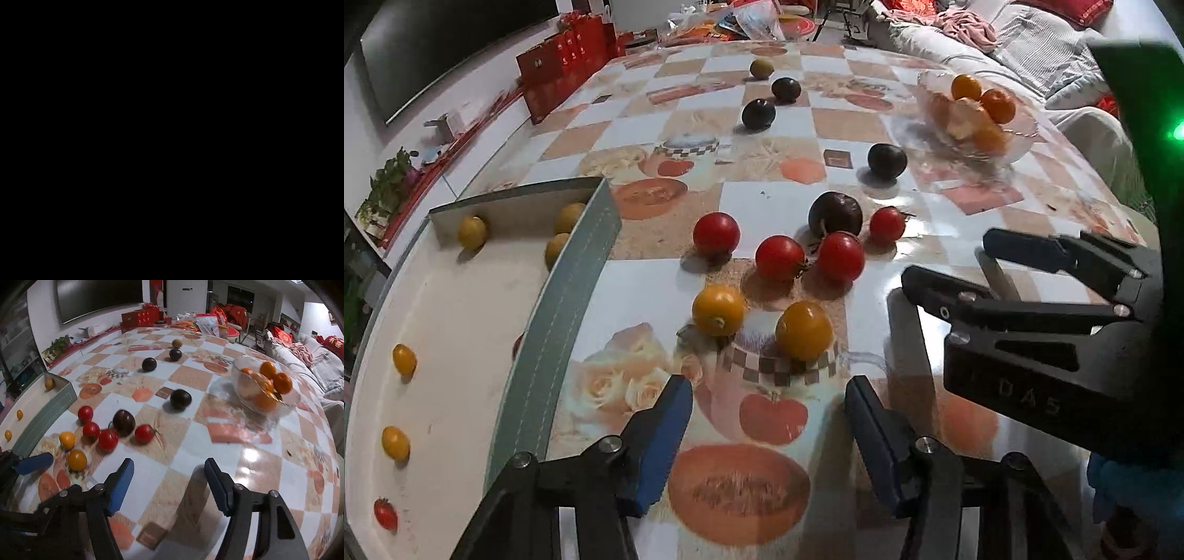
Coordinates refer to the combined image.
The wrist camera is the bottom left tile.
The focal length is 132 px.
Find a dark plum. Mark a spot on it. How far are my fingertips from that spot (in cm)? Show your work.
Where the fingertips would meet: at (169, 463), depth: about 12.9 cm
Dark plum: at (124, 420), depth: about 13.0 cm
Forward = object depth - fingertip depth = 13.0 - 12.9 = 0.1 cm
Right of the fingertips: about -4.6 cm
Down from the fingertips: about -4.4 cm
Total distance = sqrt(forward^2 + right^2 + down^2) = sqrt(0.1^2 + (-4.6)^2 + (-4.4)^2) = 6.4 cm
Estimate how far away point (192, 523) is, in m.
0.090
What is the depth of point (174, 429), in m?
0.147
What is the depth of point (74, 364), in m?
0.277
